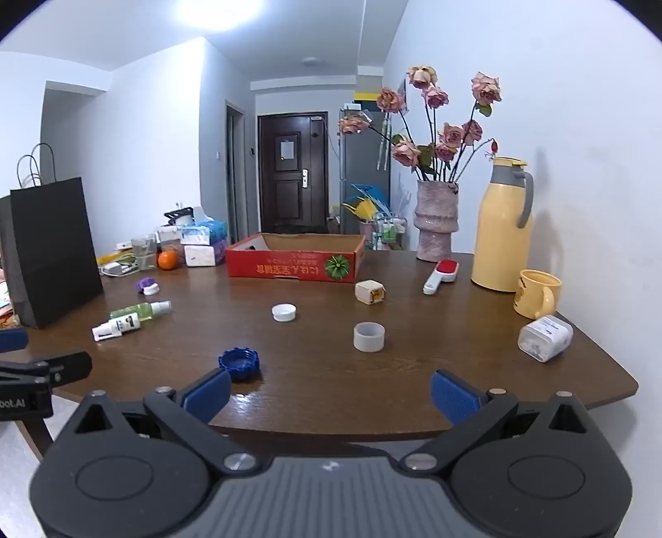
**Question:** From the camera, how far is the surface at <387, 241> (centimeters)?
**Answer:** The camera is 243 cm from the surface at <387, 241>.

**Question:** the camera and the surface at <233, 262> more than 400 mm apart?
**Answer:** yep

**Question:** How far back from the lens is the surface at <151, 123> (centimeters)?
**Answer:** Estimated at 257 cm.

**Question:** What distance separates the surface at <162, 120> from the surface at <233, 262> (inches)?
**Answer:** The distance is about 120 in.

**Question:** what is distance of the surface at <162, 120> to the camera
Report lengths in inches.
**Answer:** I'd estimate 101 in.

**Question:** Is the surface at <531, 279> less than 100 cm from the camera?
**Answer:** yep

